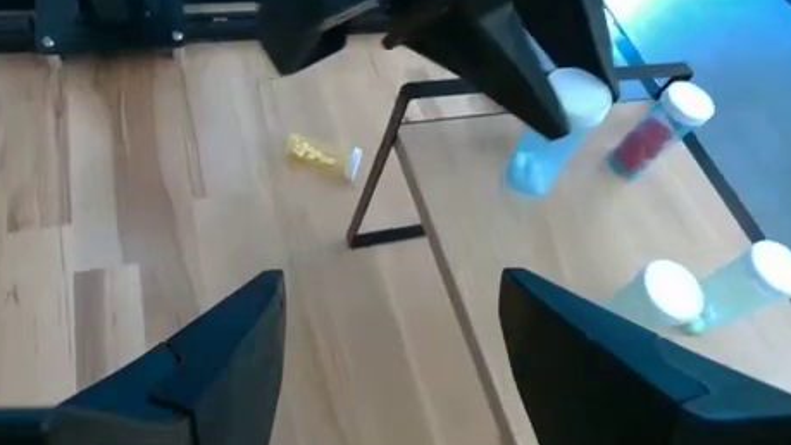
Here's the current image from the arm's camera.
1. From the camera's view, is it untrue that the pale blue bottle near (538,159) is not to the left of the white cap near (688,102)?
yes
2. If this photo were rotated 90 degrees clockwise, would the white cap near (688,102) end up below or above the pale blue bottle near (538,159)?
below
